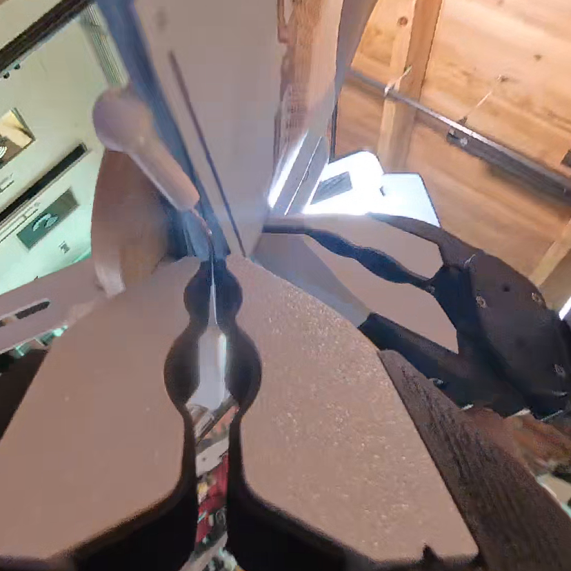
what depth is point [538, 146] at
Give it in m.
3.435 metres.

Point [236, 470] is how far from point [538, 146], in m?
3.732 metres.

Point [554, 262] and point [103, 468]: which one is nearer to the camera?
Point [103, 468].

Please report the distance between the lens and point [236, 470]. Give it in m.
0.073 metres.

